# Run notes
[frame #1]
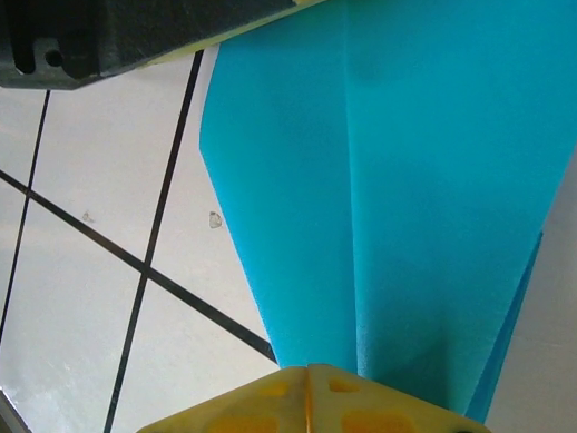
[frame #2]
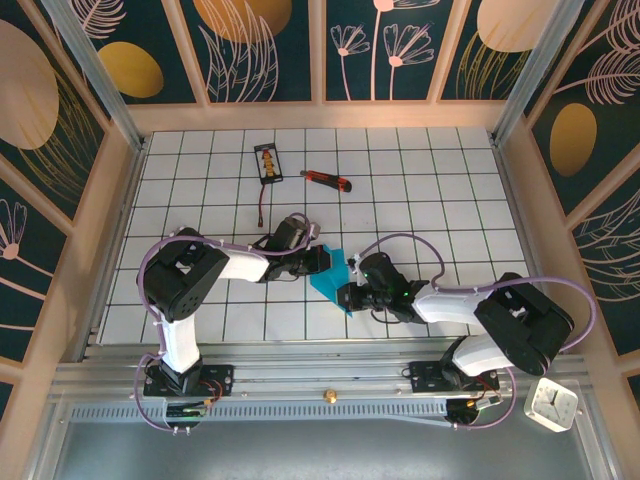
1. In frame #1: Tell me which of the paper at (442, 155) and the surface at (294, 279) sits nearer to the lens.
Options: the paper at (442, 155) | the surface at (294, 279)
the paper at (442, 155)
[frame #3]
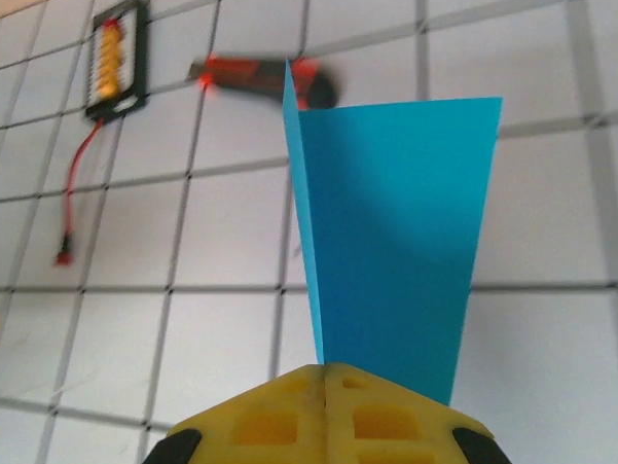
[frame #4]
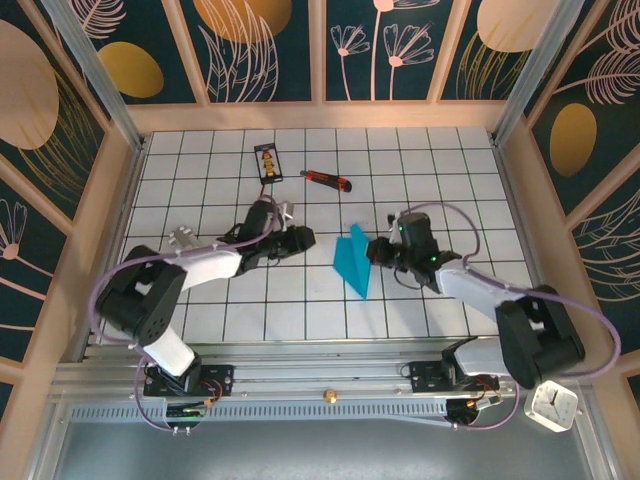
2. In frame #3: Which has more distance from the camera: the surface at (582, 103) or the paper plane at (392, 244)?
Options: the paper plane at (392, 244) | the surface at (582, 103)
the surface at (582, 103)
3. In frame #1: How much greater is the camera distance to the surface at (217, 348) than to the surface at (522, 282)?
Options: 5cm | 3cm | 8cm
5cm
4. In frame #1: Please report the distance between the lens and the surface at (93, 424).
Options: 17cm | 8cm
17cm
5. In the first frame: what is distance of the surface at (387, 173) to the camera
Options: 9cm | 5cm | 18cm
9cm
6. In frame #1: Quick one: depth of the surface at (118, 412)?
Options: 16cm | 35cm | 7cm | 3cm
16cm
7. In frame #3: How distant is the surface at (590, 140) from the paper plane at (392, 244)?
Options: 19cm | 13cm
19cm
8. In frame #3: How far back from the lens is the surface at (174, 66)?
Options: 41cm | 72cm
41cm
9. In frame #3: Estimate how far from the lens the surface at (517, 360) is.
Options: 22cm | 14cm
22cm
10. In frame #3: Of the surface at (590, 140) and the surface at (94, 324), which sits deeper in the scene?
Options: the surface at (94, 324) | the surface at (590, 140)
the surface at (94, 324)
